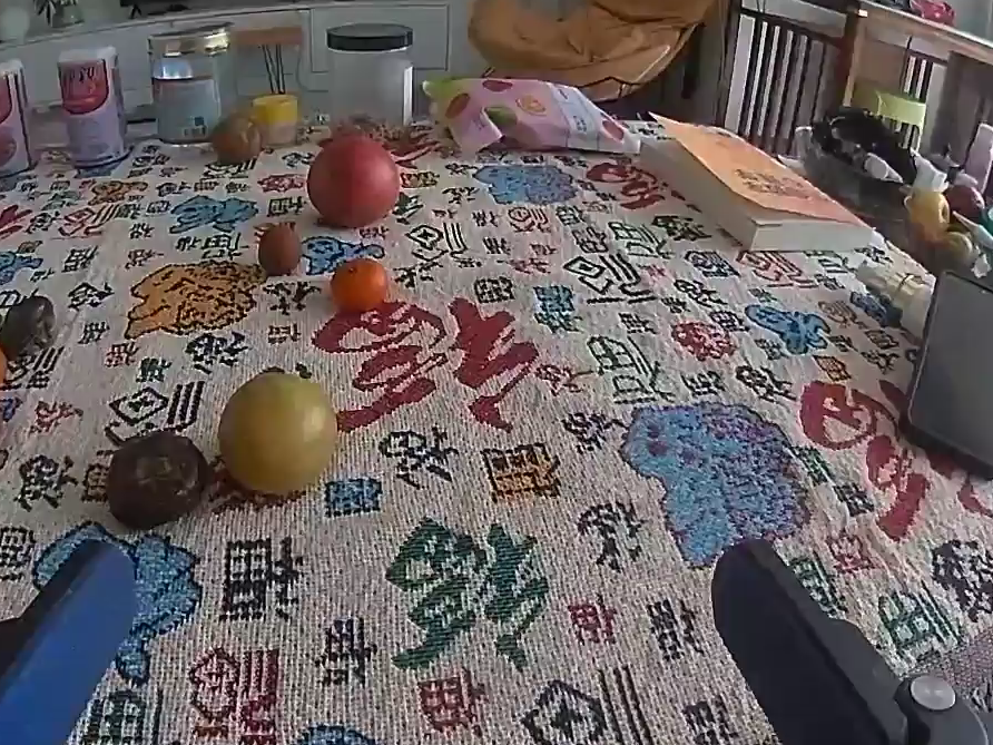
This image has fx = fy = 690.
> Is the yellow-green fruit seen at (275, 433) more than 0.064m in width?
no
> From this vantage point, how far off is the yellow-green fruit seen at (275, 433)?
0.268m
